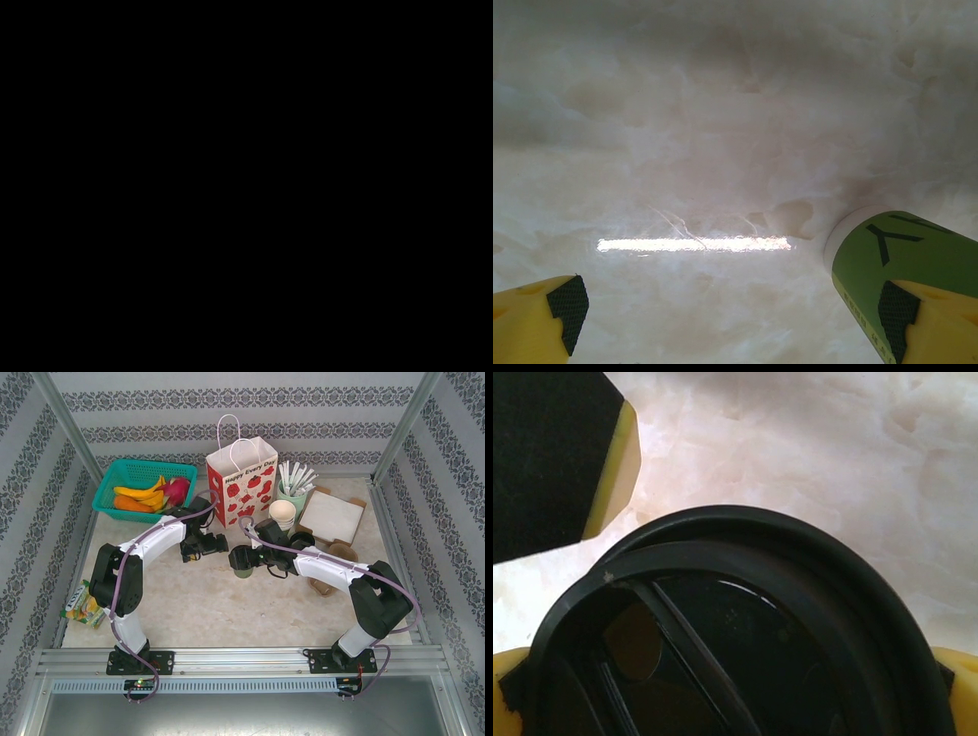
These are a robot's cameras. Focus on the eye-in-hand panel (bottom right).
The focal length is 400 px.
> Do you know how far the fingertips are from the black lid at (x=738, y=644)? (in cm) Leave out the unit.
2.6
